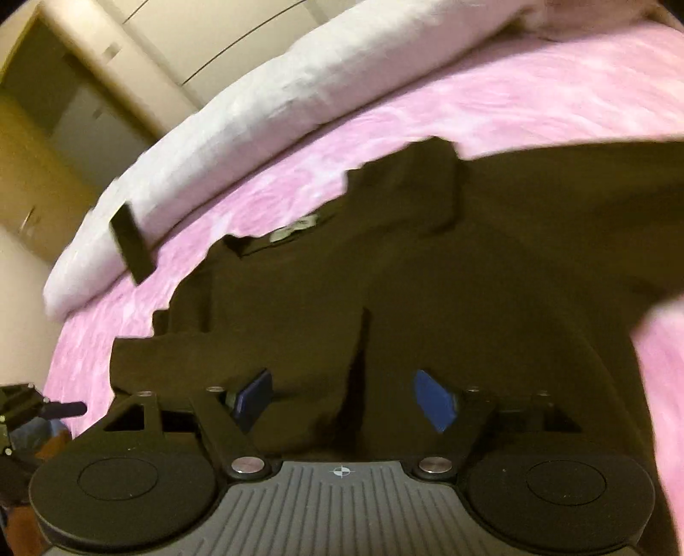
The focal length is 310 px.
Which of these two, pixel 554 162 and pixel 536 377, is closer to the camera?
pixel 536 377

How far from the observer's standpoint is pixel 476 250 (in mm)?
209

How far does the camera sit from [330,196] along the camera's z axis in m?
0.375

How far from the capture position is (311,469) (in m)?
0.057

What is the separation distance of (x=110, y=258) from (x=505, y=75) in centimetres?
80.7

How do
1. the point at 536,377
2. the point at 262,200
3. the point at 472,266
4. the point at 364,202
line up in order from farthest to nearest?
the point at 262,200
the point at 364,202
the point at 472,266
the point at 536,377

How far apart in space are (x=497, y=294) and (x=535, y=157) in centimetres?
16.3

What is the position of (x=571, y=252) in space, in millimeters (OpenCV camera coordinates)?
(164, -31, 176)

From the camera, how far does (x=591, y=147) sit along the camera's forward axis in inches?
8.24

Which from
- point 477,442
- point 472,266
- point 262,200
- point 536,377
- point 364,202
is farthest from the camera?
point 262,200

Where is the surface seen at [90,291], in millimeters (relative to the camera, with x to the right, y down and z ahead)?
(-654, -15, 673)

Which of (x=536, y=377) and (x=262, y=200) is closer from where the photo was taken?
(x=536, y=377)

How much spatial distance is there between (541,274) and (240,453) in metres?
0.202

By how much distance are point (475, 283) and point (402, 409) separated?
0.096 metres

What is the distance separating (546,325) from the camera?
0.538 ft

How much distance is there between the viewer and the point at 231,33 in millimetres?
1276

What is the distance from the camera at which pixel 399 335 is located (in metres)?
0.214

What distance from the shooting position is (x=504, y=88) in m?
0.312

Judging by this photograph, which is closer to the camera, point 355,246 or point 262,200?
point 355,246

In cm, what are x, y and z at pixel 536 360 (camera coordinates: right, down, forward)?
(11.9, 3.7, 15.9)

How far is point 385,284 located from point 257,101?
0.390 meters

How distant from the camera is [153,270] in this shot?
1.783 ft
